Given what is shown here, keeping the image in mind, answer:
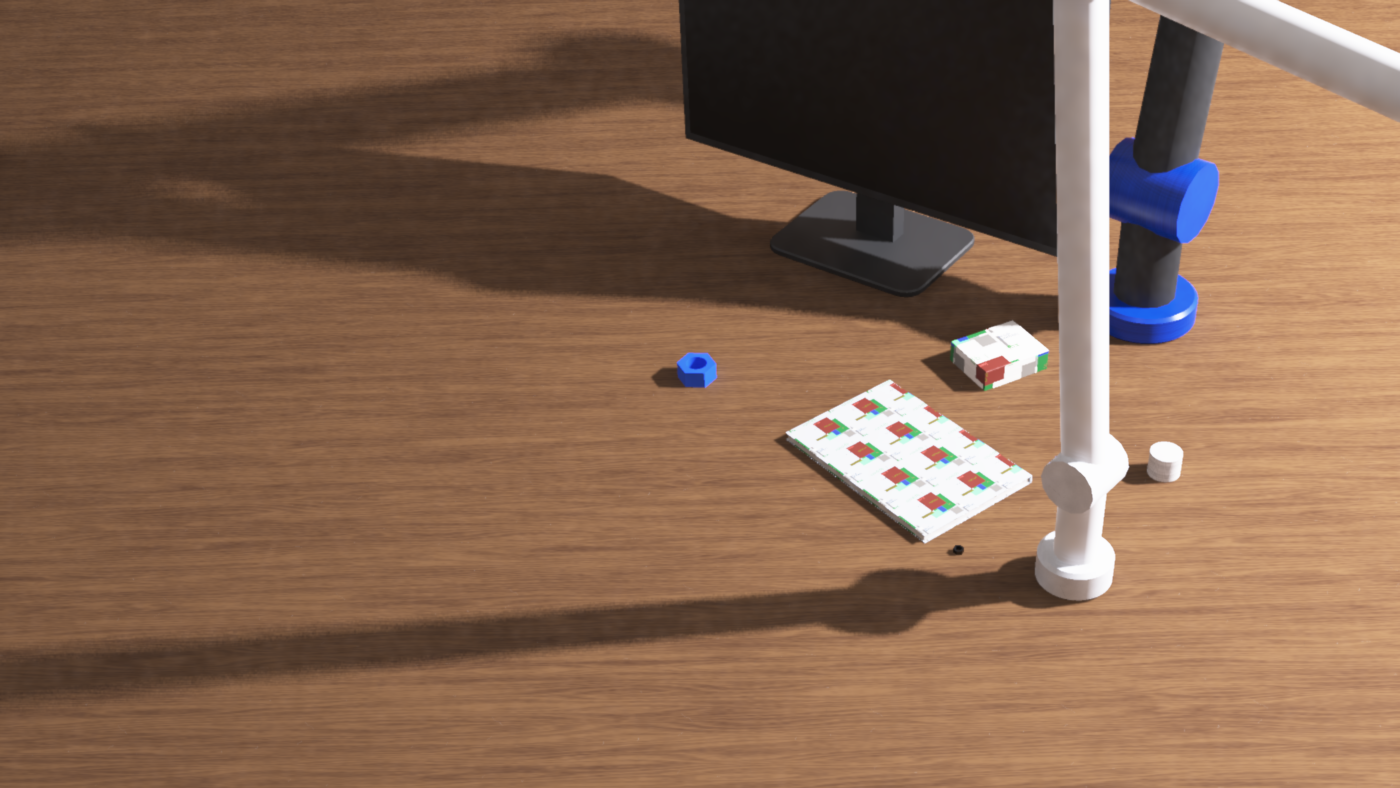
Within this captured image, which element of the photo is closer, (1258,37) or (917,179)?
(1258,37)

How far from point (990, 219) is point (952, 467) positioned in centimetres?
37.9

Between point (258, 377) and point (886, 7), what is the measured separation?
84.5 centimetres

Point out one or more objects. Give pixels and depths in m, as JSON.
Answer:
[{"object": "nut", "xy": [696, 370], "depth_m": 2.078}, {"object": "book", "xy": [908, 460], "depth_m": 1.950}]

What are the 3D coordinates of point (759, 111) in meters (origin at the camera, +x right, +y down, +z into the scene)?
(0.075, -0.356, 2.308)

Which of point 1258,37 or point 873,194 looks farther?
point 873,194

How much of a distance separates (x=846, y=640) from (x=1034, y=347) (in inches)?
19.57

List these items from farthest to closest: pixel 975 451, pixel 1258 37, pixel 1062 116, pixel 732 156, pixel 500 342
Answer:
1. pixel 732 156
2. pixel 500 342
3. pixel 975 451
4. pixel 1062 116
5. pixel 1258 37

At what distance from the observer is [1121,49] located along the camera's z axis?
2725mm

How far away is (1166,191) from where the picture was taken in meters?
2.009

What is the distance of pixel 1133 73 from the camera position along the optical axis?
2.662 metres

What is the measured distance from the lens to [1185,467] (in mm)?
1938

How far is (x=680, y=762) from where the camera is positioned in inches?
64.35

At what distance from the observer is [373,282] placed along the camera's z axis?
229.0 centimetres

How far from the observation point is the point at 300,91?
271.9 cm

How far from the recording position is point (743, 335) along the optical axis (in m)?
2.166

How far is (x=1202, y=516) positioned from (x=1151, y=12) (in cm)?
120.0

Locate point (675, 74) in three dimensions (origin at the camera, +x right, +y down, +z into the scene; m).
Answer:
(-0.036, -0.474, 2.716)
